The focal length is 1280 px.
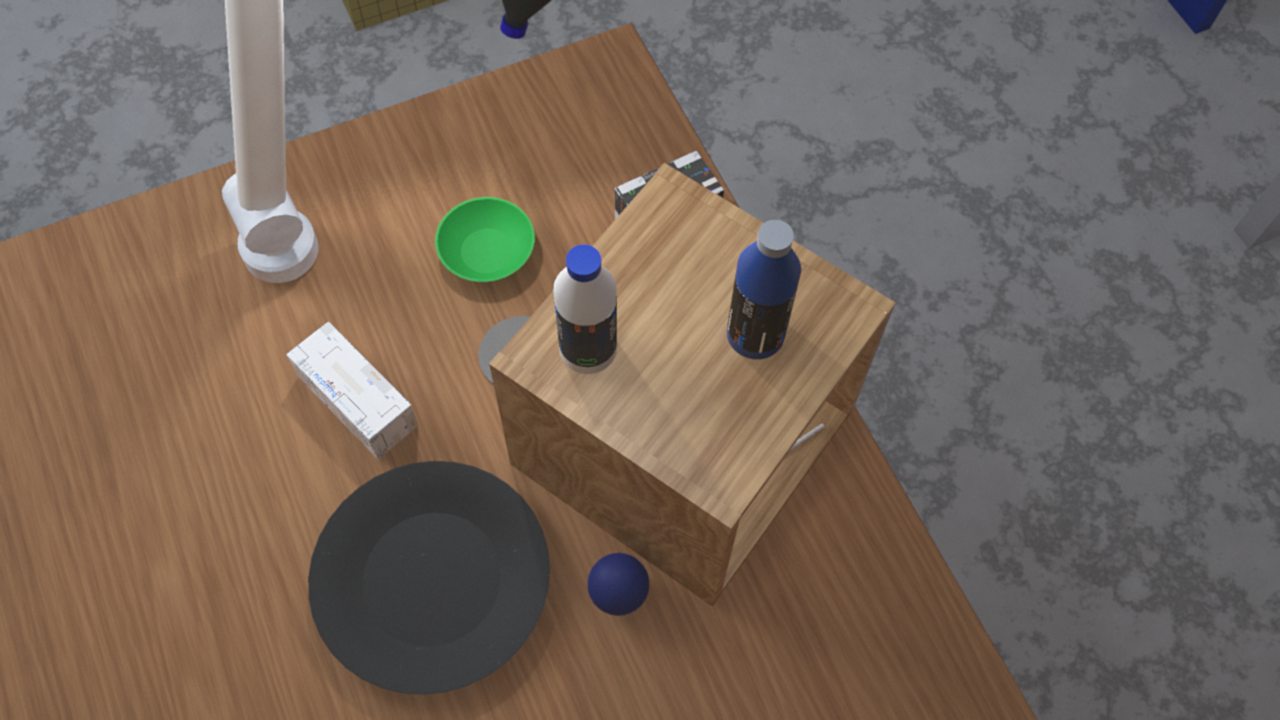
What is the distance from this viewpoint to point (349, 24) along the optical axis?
2780 millimetres

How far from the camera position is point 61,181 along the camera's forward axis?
258.9 centimetres

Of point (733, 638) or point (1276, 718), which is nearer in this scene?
point (733, 638)

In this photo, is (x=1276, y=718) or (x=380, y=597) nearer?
(x=380, y=597)

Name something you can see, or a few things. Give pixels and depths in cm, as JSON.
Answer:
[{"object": "plate", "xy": [428, 577], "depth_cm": 139.5}, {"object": "bowl", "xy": [484, 239], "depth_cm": 158.8}]

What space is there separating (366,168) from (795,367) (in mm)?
694

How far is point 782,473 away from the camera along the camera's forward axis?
4.731 ft

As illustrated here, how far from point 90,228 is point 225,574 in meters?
0.501

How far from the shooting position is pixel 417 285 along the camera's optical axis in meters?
1.562

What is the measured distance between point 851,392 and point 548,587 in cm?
39.8

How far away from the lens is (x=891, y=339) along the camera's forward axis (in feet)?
8.048

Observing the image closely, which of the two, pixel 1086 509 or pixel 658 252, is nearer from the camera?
pixel 658 252

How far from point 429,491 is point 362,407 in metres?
0.120

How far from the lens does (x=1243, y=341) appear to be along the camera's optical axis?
2461mm

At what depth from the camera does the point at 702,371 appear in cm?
122.5

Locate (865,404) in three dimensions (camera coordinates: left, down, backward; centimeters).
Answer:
(-42.3, 8.3, -239.1)

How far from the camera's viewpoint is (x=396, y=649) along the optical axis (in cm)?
135.7

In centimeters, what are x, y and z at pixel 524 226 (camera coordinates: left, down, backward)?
(14.3, -16.5, -157.5)
